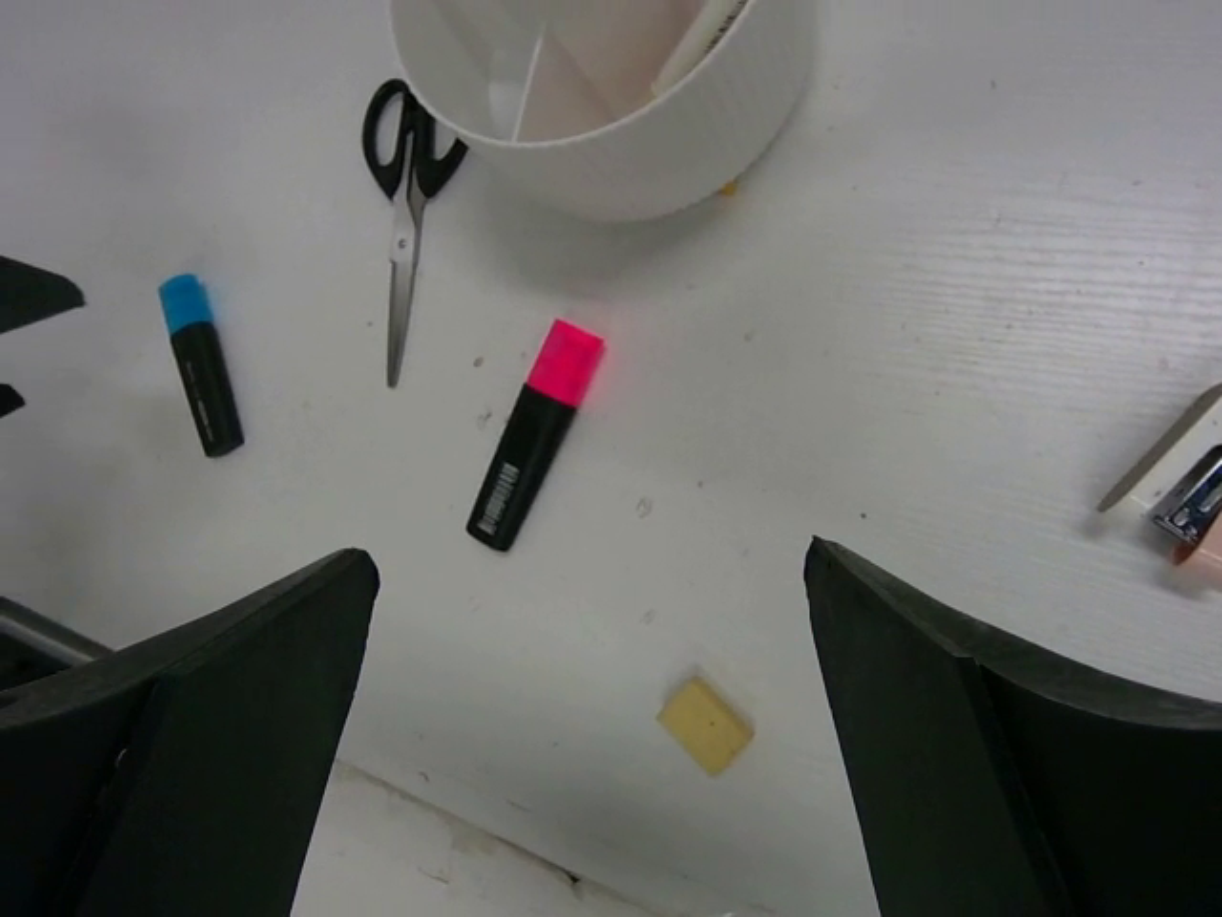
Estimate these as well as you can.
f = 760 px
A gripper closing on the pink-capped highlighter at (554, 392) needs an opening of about 2.5 cm.
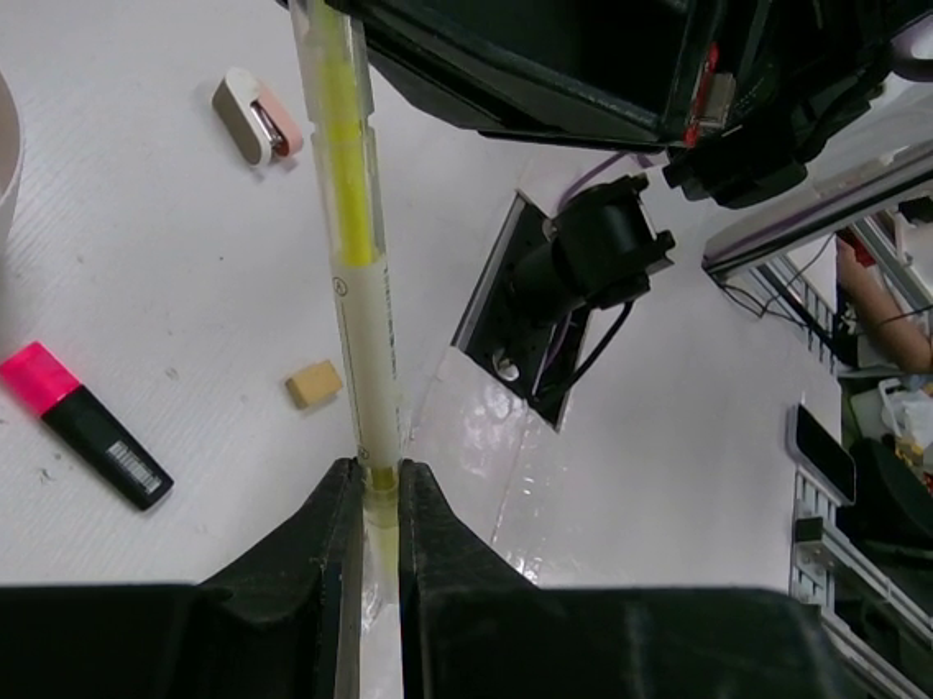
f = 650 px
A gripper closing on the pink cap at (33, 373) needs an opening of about 3.2 cm.
